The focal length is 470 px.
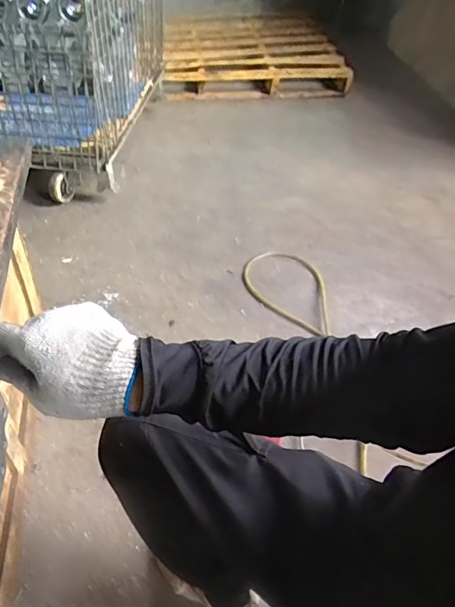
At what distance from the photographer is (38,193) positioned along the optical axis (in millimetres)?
1815

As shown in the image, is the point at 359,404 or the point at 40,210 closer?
the point at 359,404

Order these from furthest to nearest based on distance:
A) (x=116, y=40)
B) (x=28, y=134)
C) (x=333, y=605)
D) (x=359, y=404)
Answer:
(x=116, y=40) → (x=28, y=134) → (x=333, y=605) → (x=359, y=404)

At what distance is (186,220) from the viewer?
1748 mm

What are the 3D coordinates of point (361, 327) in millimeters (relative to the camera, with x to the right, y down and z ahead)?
(348, 79, 1345)

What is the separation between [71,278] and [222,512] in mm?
1113

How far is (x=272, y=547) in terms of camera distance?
50.0 cm

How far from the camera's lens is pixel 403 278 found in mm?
1553

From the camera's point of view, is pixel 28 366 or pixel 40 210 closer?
pixel 28 366

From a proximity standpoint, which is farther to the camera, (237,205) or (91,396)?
(237,205)

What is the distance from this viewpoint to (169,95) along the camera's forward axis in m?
2.481

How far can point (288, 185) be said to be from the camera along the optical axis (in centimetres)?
190.2

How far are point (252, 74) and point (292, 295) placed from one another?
1.586 meters

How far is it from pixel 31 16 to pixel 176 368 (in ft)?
7.719

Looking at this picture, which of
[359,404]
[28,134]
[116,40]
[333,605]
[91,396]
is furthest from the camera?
[116,40]

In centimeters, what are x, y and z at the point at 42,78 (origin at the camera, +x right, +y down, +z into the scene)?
(-59.9, -69.9, 156.2)

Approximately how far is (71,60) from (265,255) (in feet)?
2.712

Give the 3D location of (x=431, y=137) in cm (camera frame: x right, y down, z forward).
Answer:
(77.9, -62.5, 219.3)

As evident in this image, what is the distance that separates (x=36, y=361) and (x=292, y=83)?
8.019 ft

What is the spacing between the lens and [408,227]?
5.697 ft

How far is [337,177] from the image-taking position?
1944 mm

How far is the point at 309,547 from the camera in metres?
0.493

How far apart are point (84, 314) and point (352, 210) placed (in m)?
1.533
